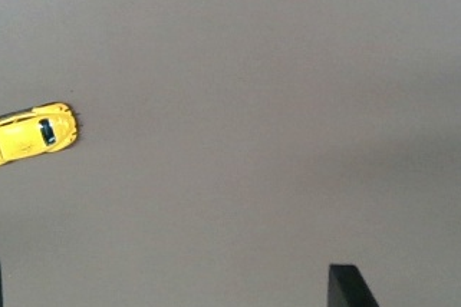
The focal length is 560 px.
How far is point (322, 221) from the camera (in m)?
0.565
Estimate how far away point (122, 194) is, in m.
0.568
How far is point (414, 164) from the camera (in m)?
0.553
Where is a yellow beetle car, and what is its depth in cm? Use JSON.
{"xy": [40, 129], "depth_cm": 52.7}
